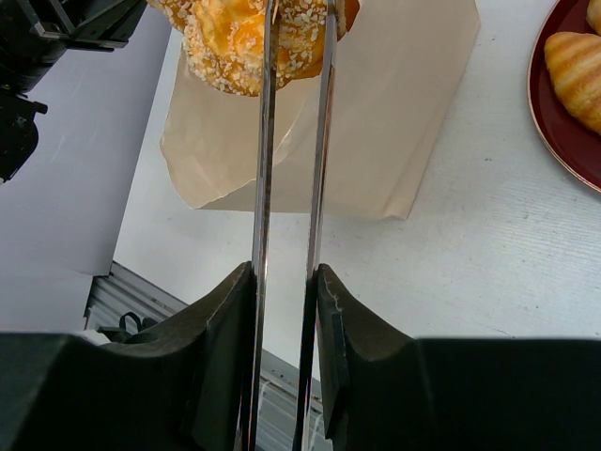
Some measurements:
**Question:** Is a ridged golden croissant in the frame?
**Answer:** yep

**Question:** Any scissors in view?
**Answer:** nope

